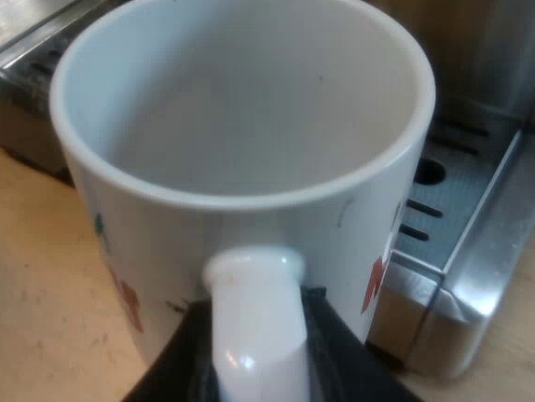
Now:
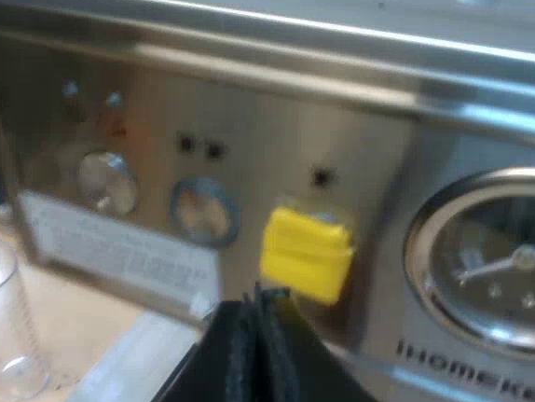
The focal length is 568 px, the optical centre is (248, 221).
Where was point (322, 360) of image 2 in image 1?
on the gripper
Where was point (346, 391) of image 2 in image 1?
on the gripper
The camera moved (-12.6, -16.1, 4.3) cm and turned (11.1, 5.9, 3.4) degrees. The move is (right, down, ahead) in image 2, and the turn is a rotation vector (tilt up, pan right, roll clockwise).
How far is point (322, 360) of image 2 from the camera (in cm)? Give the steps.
Same point in image 1: it moves with the camera, so can't triangulate
Depth: about 9.4 cm
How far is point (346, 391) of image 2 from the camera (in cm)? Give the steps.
Same point in image 1: it moves with the camera, so can't triangulate
Depth: about 8.6 cm
